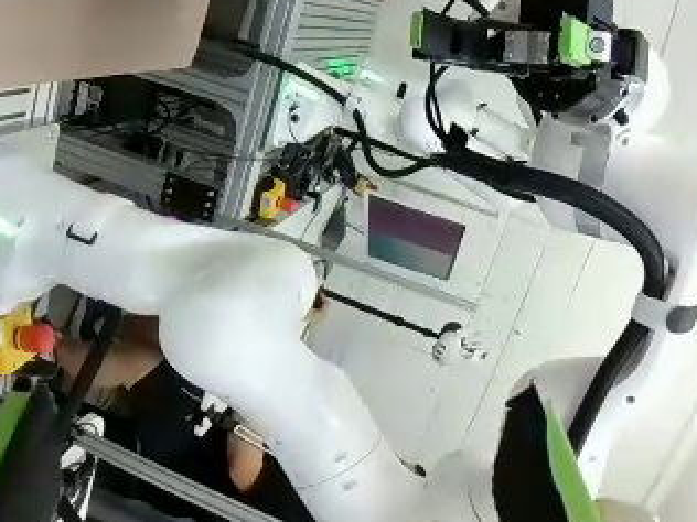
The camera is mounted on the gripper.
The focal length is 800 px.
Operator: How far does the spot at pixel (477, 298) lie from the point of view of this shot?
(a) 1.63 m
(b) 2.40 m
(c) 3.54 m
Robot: (c) 3.54 m
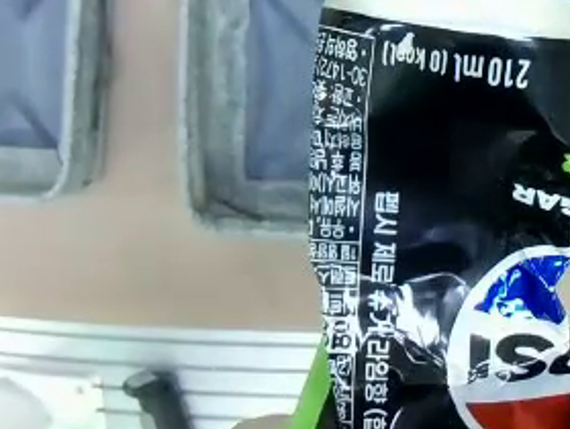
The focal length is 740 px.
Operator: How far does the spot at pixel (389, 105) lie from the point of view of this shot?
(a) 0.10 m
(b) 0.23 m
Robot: (a) 0.10 m
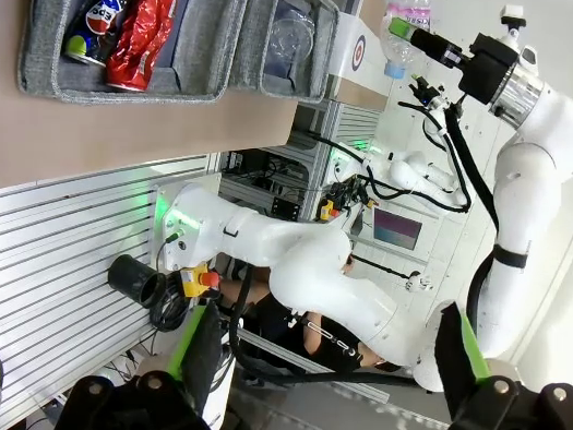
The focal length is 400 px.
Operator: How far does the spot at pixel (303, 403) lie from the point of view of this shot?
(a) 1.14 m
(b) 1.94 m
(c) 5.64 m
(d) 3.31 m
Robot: (d) 3.31 m
